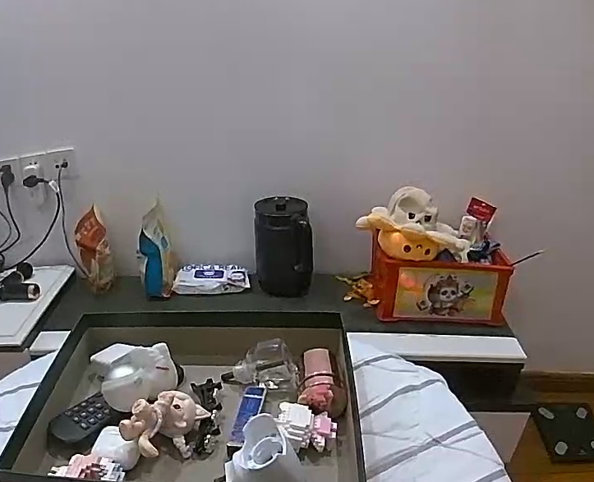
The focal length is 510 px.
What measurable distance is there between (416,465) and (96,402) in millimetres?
297

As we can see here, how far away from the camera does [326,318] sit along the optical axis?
20.27 inches

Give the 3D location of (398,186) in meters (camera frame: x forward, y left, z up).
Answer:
(1.314, -0.266, 0.149)

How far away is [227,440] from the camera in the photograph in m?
0.414

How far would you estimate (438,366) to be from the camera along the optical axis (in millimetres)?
1090

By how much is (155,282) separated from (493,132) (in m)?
0.965

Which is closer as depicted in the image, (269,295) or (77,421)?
(77,421)

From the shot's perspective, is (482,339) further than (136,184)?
No

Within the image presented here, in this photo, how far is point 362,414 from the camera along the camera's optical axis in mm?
452

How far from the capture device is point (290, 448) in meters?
0.353

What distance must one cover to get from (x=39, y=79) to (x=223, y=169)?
0.537 m

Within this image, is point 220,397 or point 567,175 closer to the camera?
point 220,397

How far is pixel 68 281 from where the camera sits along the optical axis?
1.298m

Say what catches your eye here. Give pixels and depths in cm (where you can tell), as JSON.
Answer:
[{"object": "white earbud case", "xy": [110, 445], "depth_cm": 36.6}, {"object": "blue slim box", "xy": [250, 406]}, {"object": "white cup", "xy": [260, 462], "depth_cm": 35.7}]

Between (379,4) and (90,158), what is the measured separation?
2.743 feet

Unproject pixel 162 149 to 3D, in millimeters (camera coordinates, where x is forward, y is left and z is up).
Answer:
(1258, 329, 243)

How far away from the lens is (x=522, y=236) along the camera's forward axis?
1.364 meters

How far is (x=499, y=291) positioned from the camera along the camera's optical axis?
1.155 meters
